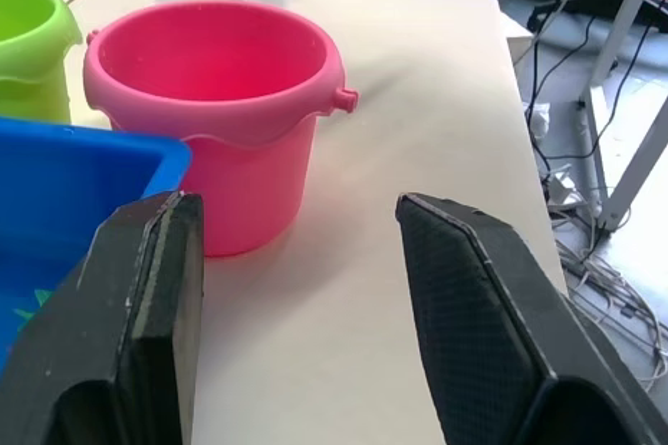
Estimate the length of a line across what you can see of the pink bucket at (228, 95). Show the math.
True span: about 11.9 cm
Edges: (158, 6), (302, 189)
Apparent span = sqrt((302 - 158)^2 + (189 - 6)^2) = 233 px
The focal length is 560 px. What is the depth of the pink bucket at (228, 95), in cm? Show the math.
Depth = focal length * true span / apparent span = 560 * 11.9 / 233 = 28.6 cm
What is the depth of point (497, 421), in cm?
6.1
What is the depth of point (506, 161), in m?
0.356
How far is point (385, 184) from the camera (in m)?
0.332
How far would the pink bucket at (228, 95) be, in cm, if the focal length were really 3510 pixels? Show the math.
Depth = focal length * true span / apparent span = 3510 * 11.9 / 233 = 179.3 cm
